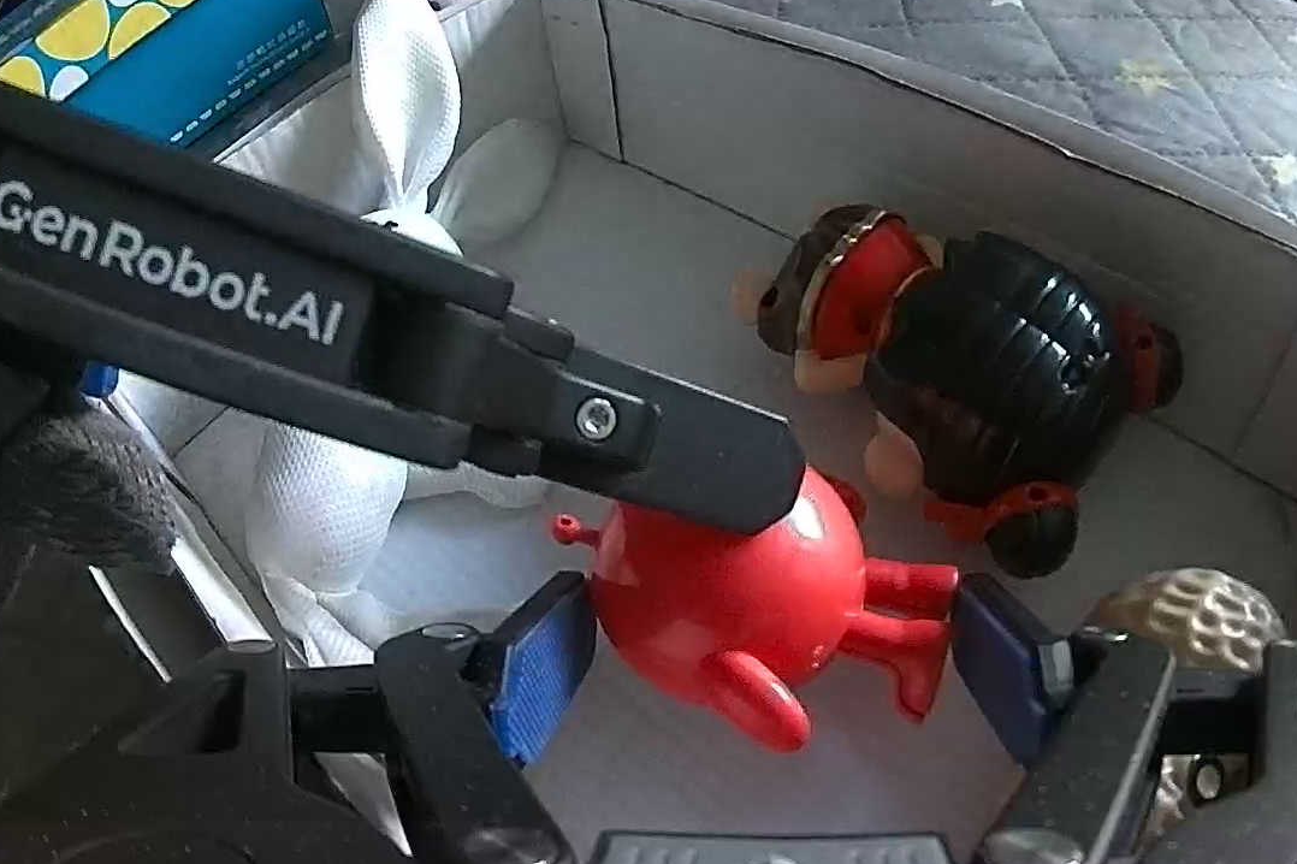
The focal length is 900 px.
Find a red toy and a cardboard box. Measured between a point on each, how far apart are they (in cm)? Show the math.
Red toy: at (722, 619), depth ≈ 12.3 cm
Cardboard box: at (201, 4), depth ≈ 32.3 cm
Offset across the image ≈ 32.5 cm
Depth offset = 32.3 - 12.3 = 20.0 cm
Total distance = √(offset across the image² + depth offset²) = √(32.5² + 20.0²) = 38.2 cm
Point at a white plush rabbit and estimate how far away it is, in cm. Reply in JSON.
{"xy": [321, 509], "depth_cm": 17.6}
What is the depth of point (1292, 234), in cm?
16.5
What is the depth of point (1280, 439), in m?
0.19
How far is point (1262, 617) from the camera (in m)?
0.13
